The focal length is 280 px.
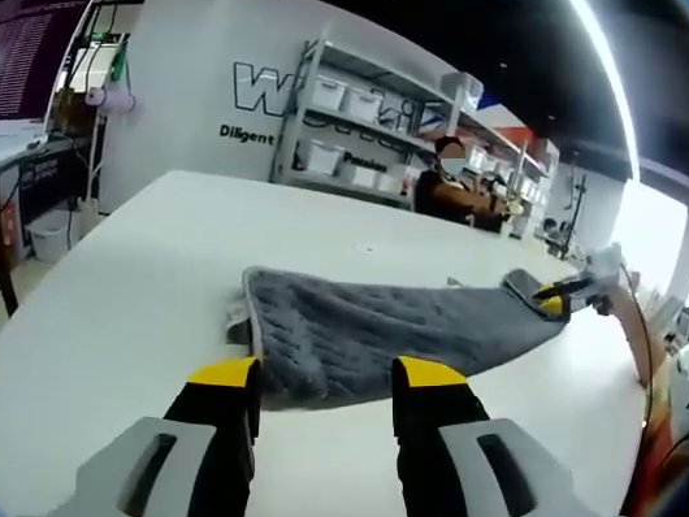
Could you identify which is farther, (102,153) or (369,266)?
(102,153)

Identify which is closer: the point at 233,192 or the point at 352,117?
the point at 233,192

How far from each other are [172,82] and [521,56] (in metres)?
3.735

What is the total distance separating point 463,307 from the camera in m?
0.366

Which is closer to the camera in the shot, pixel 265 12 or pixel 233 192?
pixel 233 192

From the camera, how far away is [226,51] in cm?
181.3

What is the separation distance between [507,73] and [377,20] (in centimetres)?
185.1

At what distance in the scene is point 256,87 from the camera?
6.963ft

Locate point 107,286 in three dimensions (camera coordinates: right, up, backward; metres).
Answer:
(-0.232, -0.033, -0.197)

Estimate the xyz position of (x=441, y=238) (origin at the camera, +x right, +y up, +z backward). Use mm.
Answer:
(325, 64, -883)

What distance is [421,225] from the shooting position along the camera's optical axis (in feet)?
3.312

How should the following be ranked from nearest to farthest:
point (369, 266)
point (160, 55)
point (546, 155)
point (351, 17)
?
point (369, 266), point (160, 55), point (351, 17), point (546, 155)

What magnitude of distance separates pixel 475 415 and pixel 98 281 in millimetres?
316

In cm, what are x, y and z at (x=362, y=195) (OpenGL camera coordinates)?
(19.2, 67.4, -290.9)

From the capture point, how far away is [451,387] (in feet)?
0.260

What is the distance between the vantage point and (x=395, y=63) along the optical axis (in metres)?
2.512

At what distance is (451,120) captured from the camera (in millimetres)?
2368

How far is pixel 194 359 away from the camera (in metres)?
0.175

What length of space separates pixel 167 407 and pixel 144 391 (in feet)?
0.065

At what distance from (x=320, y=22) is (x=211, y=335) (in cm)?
305.0

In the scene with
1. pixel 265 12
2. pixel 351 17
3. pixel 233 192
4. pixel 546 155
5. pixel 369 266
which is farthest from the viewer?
pixel 546 155

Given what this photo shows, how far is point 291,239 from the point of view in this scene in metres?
0.480

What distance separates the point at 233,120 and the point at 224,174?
0.532m
